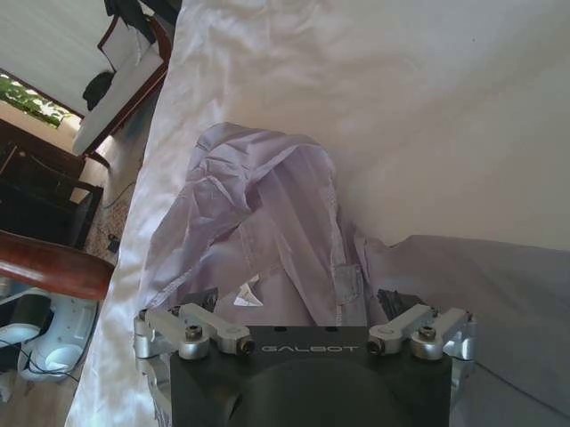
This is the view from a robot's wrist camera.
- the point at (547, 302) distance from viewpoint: 18 cm
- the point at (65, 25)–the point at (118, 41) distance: 50 cm
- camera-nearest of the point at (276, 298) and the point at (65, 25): the point at (276, 298)
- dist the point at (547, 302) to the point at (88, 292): 81 cm
